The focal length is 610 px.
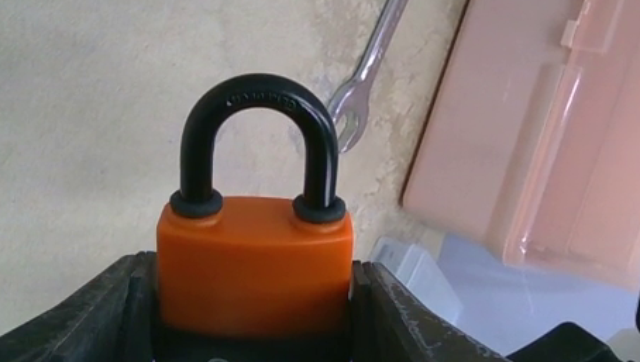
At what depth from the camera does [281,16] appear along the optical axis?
1.143 feet

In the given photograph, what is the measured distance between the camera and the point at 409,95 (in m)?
0.52

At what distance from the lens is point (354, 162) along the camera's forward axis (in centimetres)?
47.5

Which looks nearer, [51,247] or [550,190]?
[51,247]

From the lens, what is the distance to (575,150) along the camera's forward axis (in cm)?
48.8

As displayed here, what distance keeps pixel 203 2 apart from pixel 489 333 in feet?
1.83

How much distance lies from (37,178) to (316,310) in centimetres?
16.9

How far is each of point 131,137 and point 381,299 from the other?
20.2 centimetres

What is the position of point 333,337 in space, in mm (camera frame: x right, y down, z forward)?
(3, 33, 130)

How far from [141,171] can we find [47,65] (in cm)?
7.5

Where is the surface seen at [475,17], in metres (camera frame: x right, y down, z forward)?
(0.140, -0.148, 0.552)

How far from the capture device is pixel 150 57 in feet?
0.91

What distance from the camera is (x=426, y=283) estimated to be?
56.1cm

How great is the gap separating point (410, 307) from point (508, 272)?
64.4 centimetres

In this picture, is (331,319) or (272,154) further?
(272,154)

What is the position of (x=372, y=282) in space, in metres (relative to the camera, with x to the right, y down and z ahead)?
(0.010, 0.020, 0.121)

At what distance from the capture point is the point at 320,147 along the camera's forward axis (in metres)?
0.12

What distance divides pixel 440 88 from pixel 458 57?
33mm

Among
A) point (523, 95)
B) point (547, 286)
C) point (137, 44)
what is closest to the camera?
point (137, 44)

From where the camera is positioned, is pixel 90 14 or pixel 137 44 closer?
pixel 90 14

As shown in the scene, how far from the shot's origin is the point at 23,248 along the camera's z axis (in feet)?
0.82

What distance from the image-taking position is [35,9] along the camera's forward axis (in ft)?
0.73

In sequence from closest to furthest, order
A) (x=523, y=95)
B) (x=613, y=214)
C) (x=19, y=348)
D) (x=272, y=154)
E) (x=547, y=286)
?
(x=19, y=348) < (x=272, y=154) < (x=613, y=214) < (x=523, y=95) < (x=547, y=286)
